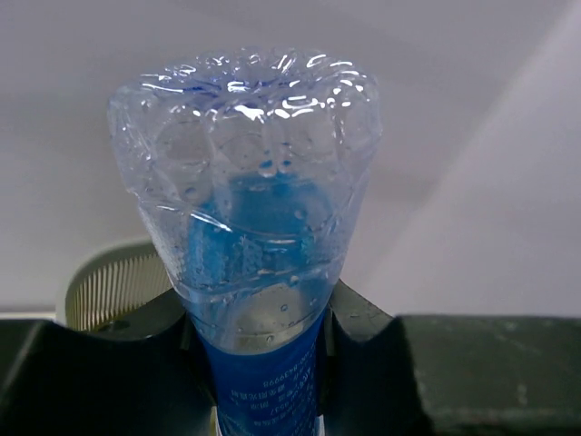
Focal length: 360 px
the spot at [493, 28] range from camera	18.6 inches.
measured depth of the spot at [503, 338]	1.3 inches.
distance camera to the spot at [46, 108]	15.3 inches.
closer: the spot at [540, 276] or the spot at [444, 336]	The spot at [444, 336].
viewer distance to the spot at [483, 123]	22.5 inches.
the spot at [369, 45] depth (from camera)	17.3 inches.
